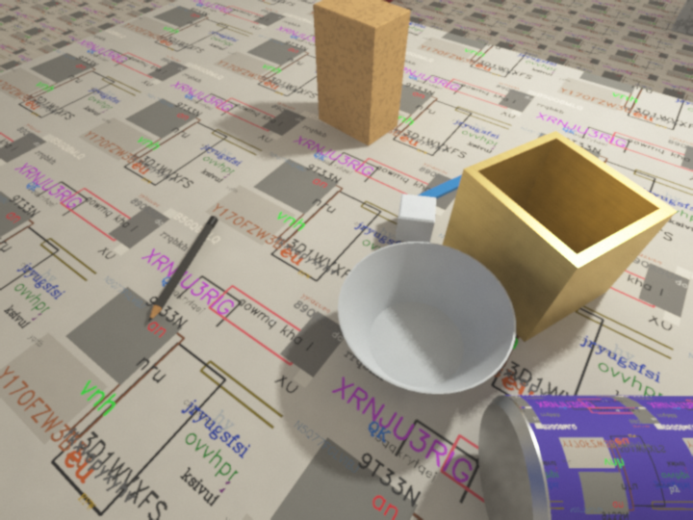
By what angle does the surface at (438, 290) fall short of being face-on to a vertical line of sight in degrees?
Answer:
65
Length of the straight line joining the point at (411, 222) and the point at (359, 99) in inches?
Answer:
5.5
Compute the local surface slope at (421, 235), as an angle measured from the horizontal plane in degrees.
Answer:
90
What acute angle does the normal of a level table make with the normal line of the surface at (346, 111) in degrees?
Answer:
90
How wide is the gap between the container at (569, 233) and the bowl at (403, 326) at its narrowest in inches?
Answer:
0.5
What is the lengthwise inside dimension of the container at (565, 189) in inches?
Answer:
3.1
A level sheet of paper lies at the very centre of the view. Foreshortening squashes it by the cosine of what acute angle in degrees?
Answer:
39
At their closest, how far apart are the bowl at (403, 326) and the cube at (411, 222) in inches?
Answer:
1.6
